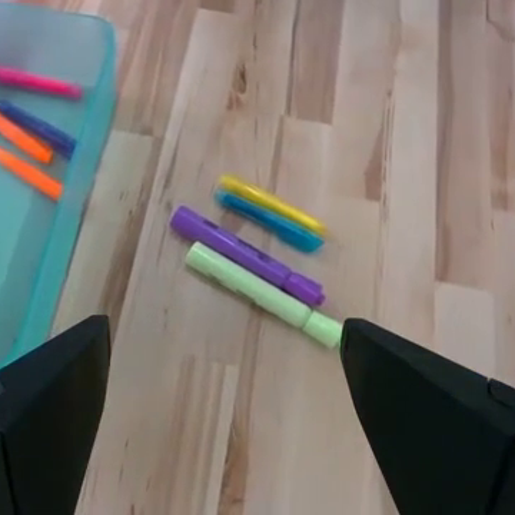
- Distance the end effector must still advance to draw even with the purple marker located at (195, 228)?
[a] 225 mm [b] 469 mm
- a
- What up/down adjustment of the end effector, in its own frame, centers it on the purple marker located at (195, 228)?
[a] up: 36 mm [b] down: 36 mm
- b
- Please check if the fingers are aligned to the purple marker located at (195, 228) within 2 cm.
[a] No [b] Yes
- a
